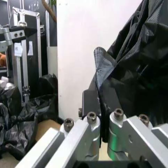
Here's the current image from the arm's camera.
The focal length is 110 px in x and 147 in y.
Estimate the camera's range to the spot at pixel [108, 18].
roughly 56.7 cm
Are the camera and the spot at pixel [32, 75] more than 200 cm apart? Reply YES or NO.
NO
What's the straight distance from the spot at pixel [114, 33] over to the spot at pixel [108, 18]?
roughly 7.3 cm
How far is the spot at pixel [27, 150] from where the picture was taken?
roughly 59.2 cm
